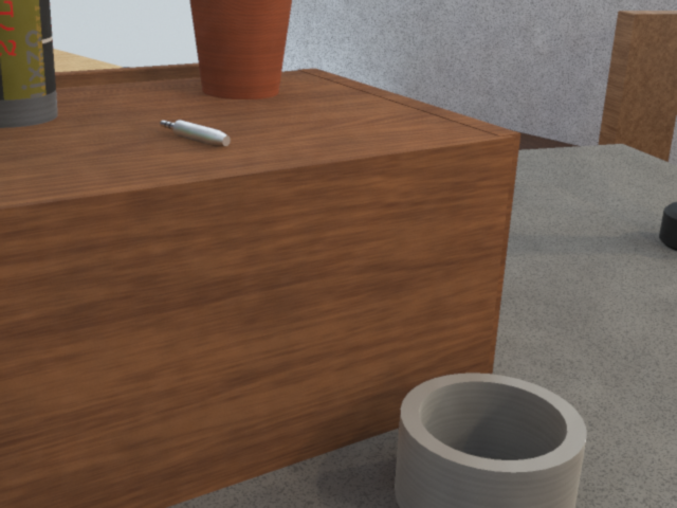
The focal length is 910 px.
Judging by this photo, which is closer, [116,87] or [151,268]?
[151,268]

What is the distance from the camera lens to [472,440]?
0.52m

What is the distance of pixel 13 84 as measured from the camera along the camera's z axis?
0.48 m

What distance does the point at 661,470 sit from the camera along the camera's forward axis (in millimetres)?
517

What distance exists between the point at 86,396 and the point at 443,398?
194 millimetres

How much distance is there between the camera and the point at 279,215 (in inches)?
17.59

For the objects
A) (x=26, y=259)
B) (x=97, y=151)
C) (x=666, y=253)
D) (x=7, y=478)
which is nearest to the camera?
(x=26, y=259)

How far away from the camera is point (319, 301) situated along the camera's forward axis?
0.48 m

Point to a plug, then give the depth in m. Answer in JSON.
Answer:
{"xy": [198, 132], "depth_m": 0.474}

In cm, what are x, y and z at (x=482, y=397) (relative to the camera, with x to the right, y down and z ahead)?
(8.1, 8.0, 50.9)

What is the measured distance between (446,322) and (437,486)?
0.12 meters

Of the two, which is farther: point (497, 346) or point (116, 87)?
point (497, 346)

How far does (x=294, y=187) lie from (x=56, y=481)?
17.8cm

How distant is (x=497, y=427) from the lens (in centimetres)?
51.4

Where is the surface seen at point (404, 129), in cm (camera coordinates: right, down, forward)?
(3.8, -7.2, 52.5)

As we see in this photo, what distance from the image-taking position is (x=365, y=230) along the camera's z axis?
0.48 meters

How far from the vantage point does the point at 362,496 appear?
48.2 cm

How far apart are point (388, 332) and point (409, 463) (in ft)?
0.28
